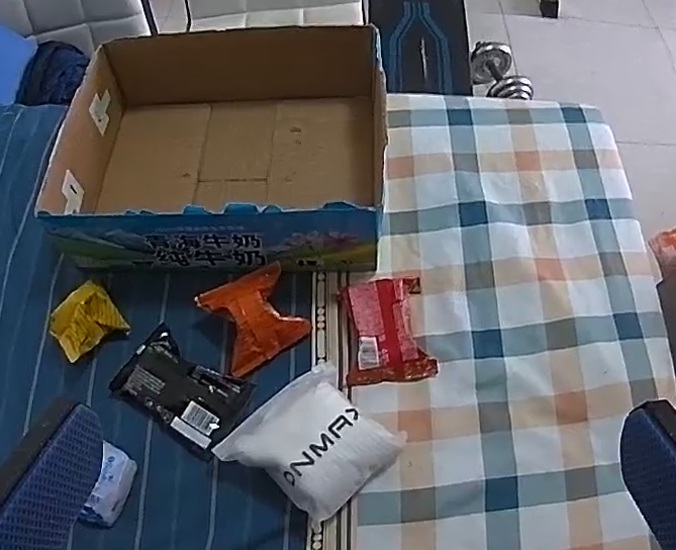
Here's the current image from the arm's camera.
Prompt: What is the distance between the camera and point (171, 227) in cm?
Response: 53.5 centimetres

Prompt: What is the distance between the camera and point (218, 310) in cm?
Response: 55.1 centimetres

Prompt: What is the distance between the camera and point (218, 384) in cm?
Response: 53.8 centimetres

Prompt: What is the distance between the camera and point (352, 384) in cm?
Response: 54.2 centimetres

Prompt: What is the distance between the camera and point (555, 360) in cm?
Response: 53.6 centimetres

